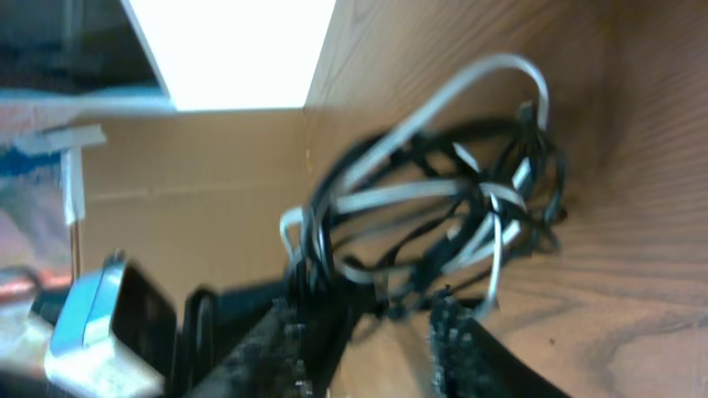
How much is the distance from point column 264, row 264 to point column 24, row 205? Use inches.
Roughly 22.7 in
Tell me the distance from the camera to point column 108, row 300. Use inches.
Roughly 5.4 in
Depth of point column 264, row 264 from the viewer? Use inches.
Roughly 37.3 in
Of point column 389, row 46 and point column 541, row 358, which is a longer way from the camera?
Point column 389, row 46
Depth reading at point column 24, row 205? Use inches.
Roughly 33.1 in
How far is point column 160, row 117 from where the picture was taken? Use inches.
Roughly 37.5 in
